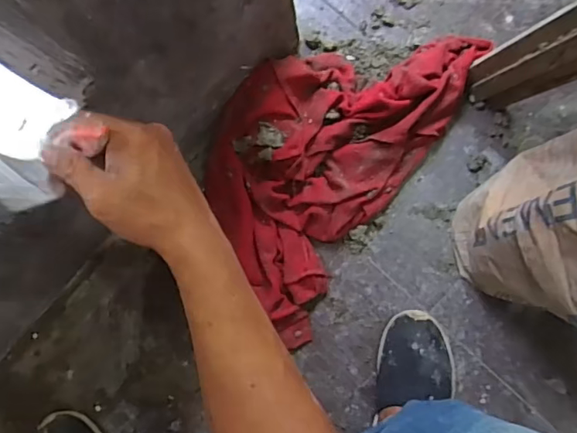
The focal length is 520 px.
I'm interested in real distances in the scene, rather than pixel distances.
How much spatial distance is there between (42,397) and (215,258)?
570mm

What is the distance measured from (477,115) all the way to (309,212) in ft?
0.929

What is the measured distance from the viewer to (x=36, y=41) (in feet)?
1.322

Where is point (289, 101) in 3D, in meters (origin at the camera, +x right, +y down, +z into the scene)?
(0.002, -0.163, 0.741)

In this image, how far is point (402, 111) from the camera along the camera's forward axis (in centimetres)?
72.4

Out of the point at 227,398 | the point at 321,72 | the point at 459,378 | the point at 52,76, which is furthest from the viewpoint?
the point at 321,72

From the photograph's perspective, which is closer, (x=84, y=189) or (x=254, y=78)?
(x=84, y=189)

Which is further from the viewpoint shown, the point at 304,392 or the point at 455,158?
the point at 455,158

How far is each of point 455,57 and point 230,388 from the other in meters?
0.605

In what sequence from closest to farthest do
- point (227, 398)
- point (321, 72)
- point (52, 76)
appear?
point (227, 398) → point (52, 76) → point (321, 72)

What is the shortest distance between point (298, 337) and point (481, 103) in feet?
1.403

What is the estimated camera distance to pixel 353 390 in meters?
0.735

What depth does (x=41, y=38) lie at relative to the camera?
0.404 m

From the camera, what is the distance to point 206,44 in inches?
23.98

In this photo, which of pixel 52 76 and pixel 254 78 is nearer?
pixel 52 76

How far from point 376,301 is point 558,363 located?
25.3 centimetres

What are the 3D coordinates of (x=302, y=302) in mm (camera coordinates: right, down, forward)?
(20, 121, 731)

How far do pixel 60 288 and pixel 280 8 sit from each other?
511 millimetres

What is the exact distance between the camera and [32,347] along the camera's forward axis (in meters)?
0.788

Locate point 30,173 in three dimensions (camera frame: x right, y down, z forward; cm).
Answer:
(-21.2, -3.5, 42.9)

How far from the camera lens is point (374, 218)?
756 mm

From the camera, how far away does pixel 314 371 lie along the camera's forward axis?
2.441 feet

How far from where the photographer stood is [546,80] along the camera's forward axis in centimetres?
61.8
